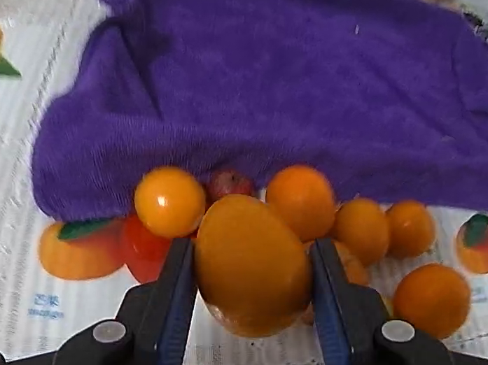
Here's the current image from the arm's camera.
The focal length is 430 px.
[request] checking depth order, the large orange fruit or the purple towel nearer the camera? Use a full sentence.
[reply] When the large orange fruit and the purple towel are compared by distance to the camera, the closer is the large orange fruit.
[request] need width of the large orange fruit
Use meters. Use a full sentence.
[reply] A grasp on the large orange fruit requires a jaw opening of about 0.038 m.
